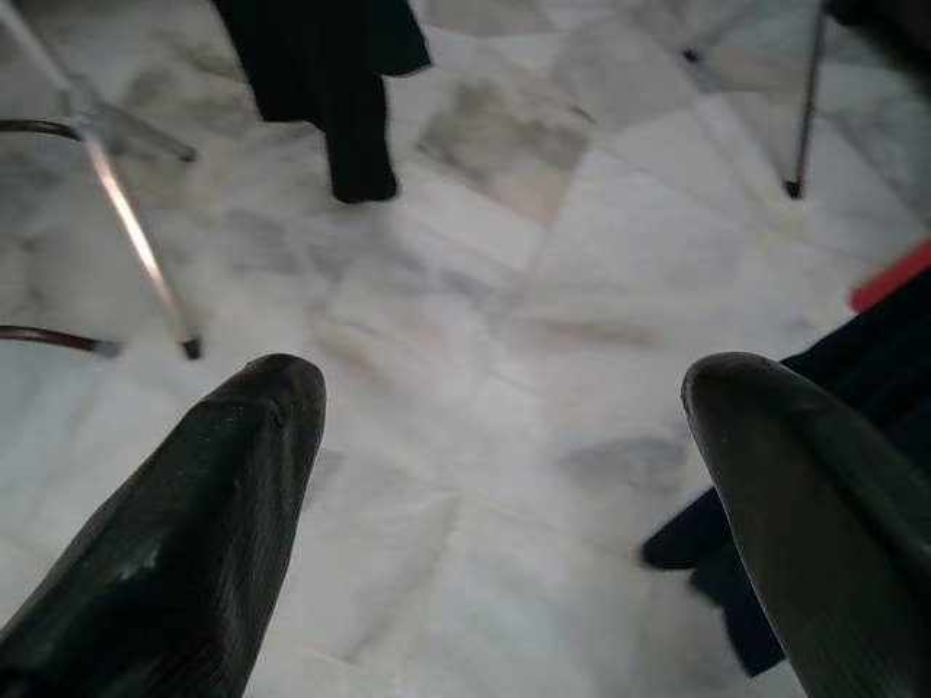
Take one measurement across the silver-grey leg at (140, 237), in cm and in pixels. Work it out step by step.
Actual size ≈ 34.3 cm
Opposite edges: (88, 130), (198, 356)
Apparent size = √((198 - 88)² + (356 - 130)²) = 251 px
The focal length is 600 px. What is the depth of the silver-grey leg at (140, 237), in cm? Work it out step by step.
Distance from the camera = focal length × actual size / apparent size = 600 × 34.3 / 251 = 82.0 cm
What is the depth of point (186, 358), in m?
0.922
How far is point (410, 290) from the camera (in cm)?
98.3
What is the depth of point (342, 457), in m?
0.860
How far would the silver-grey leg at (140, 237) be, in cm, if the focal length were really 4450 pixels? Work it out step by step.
Distance from the camera = focal length × actual size / apparent size = 4450 × 34.3 / 251 = 608.1 cm
